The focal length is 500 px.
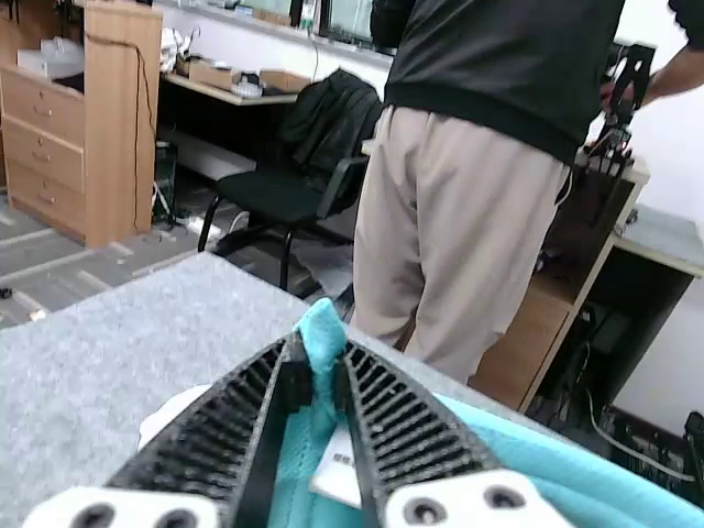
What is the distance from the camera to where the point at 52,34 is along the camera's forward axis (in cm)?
207.2

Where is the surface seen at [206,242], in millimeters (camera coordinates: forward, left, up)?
(2079, 549, 61)

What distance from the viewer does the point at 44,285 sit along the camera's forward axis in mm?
1810

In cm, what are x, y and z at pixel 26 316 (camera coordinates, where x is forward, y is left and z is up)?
(164.2, 101.9, -19.3)

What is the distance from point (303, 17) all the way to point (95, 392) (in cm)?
194.8

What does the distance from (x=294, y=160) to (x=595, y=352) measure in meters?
1.36

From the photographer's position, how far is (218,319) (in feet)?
2.22

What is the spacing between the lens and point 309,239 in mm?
2357

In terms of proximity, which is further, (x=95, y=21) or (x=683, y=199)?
(x=95, y=21)

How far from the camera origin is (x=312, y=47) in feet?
6.94

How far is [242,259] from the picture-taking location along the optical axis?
6.957 ft

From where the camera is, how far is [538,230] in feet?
2.39

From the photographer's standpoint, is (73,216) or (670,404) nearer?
(670,404)

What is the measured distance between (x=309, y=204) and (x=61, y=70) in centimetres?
112.6

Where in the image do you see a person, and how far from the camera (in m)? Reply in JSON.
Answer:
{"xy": [483, 166], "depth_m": 0.675}

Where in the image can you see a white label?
[336,465]

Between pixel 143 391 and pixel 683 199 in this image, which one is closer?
pixel 143 391

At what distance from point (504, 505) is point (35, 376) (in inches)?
23.16

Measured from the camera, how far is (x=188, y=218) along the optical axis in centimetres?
247.1
